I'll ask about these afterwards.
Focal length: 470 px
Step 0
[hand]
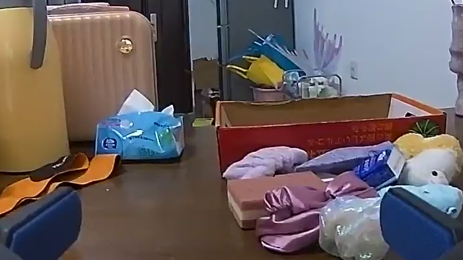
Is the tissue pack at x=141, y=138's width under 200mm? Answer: Yes.
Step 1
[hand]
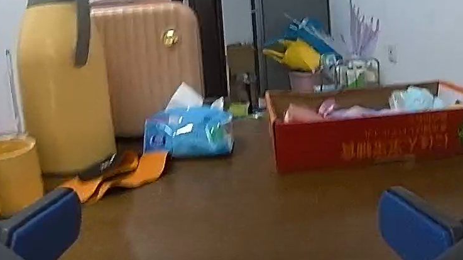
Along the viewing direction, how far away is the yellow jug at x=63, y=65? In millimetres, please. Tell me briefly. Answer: Roughly 639mm.
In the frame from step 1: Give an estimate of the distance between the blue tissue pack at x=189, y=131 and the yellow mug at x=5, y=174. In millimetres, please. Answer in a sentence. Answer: That's roughly 292mm.
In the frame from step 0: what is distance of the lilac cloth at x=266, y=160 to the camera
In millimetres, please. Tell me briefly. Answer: Looks like 561mm.
